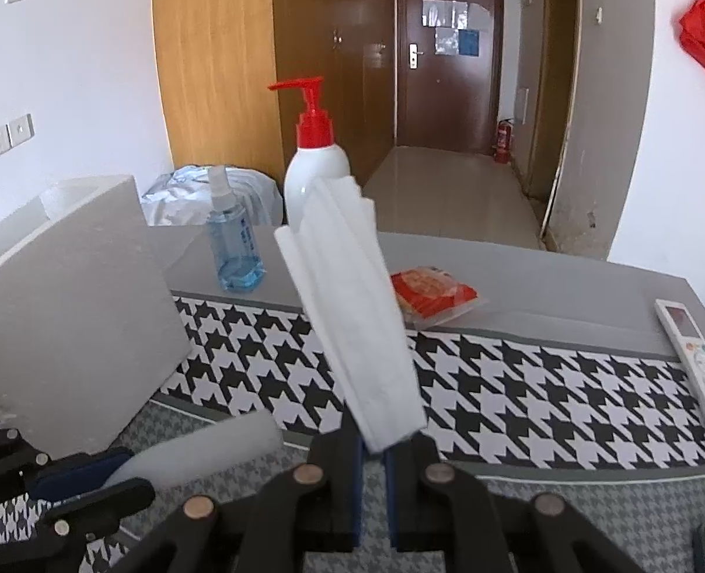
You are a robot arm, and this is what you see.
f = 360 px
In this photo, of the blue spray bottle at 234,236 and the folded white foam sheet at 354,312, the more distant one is the blue spray bottle.
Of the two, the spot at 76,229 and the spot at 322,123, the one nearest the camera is the spot at 76,229.
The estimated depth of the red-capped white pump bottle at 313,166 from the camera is 28.8 cm.
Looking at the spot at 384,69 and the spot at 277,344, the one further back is the spot at 384,69.
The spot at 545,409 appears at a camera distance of 24.2 cm.
